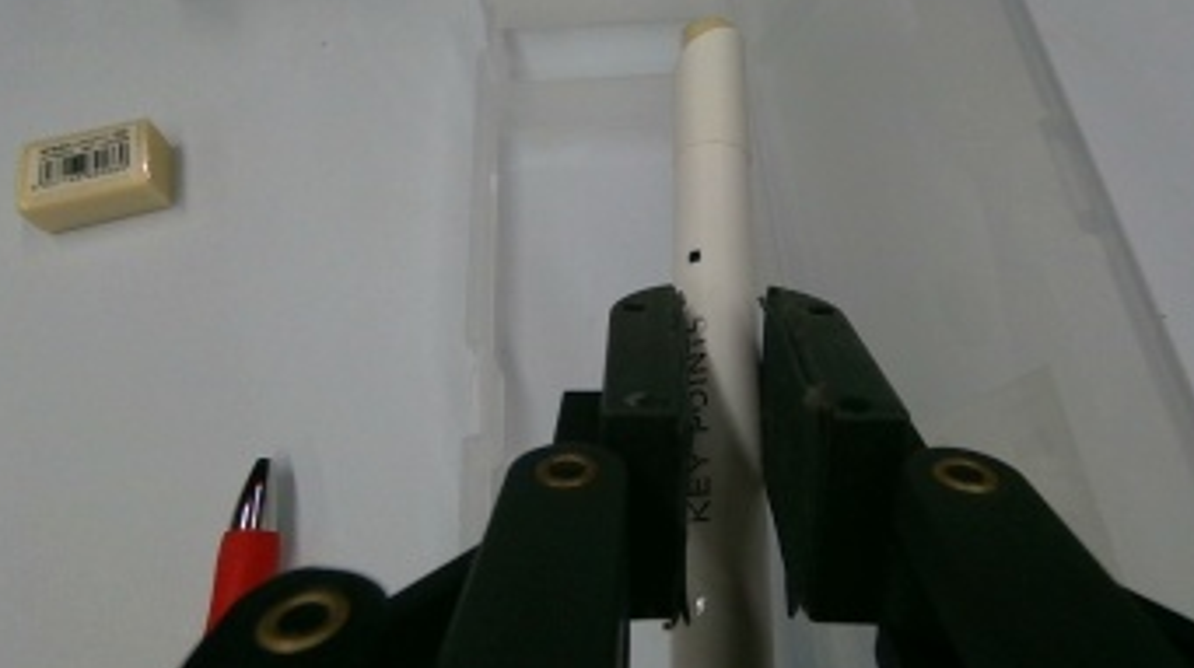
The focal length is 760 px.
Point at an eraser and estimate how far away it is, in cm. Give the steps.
Location: (96, 176)
Edge pixels: (84, 129), (104, 222)
Span in pixels = sqrt((104 - 84)^2 + (222 - 129)^2) = 95 px
True span: about 2.6 cm
Distance = focal length * true span / span in pixels = 760 * 2.6 / 95 = 20.8 cm
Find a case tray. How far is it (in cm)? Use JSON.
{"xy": [579, 204], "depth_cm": 20.7}
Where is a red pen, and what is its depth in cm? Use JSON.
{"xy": [239, 557], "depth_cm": 15.5}
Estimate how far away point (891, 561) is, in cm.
6.7
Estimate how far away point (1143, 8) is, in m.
0.241
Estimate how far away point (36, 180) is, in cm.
19.6
